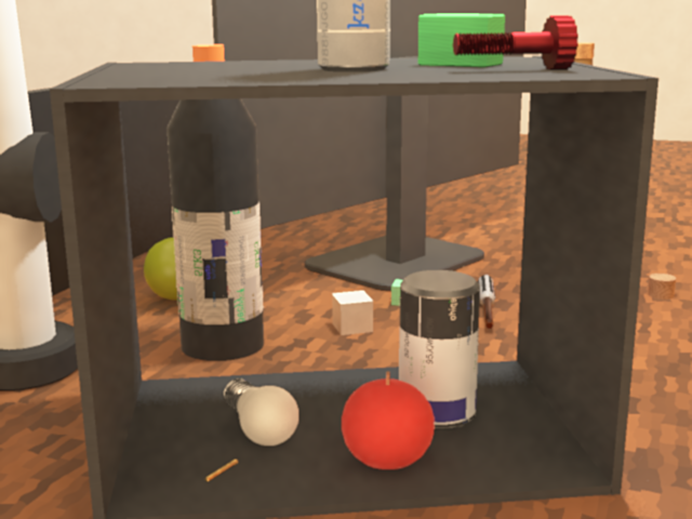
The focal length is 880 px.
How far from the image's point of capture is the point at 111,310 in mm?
675

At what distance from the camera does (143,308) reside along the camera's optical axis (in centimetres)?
105.2

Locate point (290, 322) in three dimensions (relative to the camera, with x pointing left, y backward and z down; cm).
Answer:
(6.3, -100.3, 7.2)

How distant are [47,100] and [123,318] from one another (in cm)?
43.7

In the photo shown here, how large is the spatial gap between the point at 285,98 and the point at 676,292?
1.762ft

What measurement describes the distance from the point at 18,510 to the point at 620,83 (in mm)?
511

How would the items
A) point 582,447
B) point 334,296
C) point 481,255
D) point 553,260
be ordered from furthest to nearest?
point 481,255 > point 334,296 > point 553,260 > point 582,447

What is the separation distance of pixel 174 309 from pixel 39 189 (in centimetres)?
28.9

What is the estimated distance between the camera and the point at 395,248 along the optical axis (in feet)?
3.893

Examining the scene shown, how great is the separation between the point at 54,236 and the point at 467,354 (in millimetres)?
603

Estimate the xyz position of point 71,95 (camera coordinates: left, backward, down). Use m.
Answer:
(0.165, -0.528, -0.098)

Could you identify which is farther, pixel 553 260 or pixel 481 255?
pixel 481 255

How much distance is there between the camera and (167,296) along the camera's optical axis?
3.482 ft

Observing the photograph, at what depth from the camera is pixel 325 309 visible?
1044 mm

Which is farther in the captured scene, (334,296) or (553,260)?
(334,296)

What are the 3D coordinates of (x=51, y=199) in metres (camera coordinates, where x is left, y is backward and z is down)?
(0.277, -0.826, -0.056)

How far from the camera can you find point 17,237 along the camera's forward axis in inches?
32.06

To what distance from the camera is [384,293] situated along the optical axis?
1100mm

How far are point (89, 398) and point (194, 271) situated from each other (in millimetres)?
303

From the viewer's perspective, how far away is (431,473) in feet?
2.190

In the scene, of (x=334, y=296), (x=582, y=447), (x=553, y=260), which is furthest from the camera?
(x=334, y=296)

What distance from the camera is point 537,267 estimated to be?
797 mm

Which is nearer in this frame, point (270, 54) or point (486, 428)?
point (486, 428)
